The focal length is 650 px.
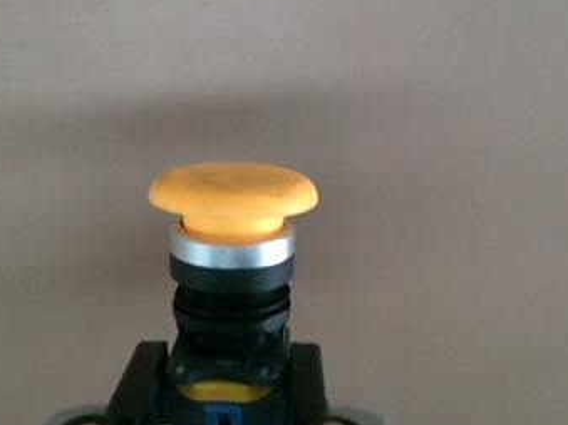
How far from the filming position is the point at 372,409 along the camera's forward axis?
44.7 centimetres

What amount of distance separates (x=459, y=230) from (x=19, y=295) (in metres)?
0.280

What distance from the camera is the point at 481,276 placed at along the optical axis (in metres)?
0.433

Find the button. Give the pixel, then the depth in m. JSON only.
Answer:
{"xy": [232, 248], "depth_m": 0.145}

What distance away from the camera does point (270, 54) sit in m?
0.382

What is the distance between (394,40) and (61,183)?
0.219 m

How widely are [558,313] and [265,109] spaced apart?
242mm

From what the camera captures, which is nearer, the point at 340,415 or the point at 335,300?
the point at 340,415

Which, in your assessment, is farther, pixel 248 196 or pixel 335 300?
pixel 335 300

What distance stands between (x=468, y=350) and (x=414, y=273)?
0.068m

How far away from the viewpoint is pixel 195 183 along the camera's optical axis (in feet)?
0.491

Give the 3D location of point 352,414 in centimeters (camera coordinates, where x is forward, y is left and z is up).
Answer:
(15.9, -1.6, -4.7)

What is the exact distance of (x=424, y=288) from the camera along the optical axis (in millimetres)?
431

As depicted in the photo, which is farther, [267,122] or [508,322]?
[508,322]

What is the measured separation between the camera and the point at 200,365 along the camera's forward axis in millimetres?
146

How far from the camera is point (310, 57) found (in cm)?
38.6

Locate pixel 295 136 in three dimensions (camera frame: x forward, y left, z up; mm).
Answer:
(396, -7, 47)

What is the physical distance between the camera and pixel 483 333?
0.443 meters
